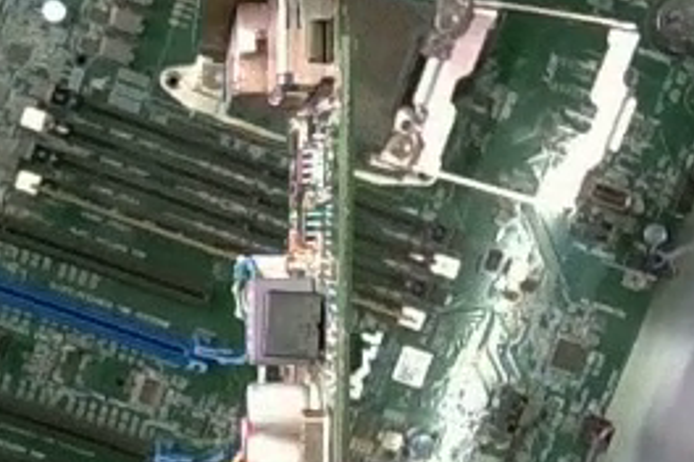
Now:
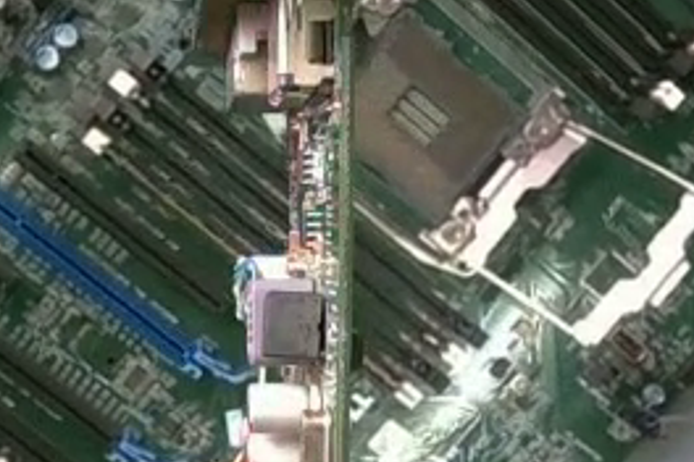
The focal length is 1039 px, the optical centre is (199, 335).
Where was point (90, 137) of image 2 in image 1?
[21, 180]
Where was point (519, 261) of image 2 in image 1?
[476, 151]
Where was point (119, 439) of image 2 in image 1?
[152, 454]
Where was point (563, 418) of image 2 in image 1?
[574, 287]
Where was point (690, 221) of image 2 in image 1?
[623, 56]
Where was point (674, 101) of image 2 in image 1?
out of view
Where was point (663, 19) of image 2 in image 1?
out of view
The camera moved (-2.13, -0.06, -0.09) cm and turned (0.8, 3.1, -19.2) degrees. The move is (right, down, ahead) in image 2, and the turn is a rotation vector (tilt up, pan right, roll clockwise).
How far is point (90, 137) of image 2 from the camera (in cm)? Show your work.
Same point in image 1: (21, 180)
Lens distortion: small
Without the rotation = (21, 180) rotated by (-0.8, -3.1, 19.2) degrees = (23, 134)
Parallax in x = 23 - 90 = -67 px
Pixels from centre = 23 - 199 = -176 px
Depth = (focal length * move right - pixels from centre * move ahead) / parallax = (1039 * (-2.13) - (-176) * (-0.09)) / (-67) = (-2213.07 - 15.84) / (-67) = -2228.91 / (-67) = 33.3 cm
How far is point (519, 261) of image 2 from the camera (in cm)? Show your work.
Same point in image 1: (476, 151)
Lens distortion: small
Without the rotation = (476, 151) rotated by (-0.8, -3.1, 19.2) degrees = (459, 259)
Parallax in x = 459 - 519 = -60 px
Pixels from centre = 459 - 199 = 260 px
Depth = (focal length * move right - pixels from centre * move ahead) / parallax = (1039 * (-2.13) - 260 * (-0.09)) / (-60) = (-2213.07 - (-23.4)) / (-60) = -2189.67 / (-60) = 36.5 cm
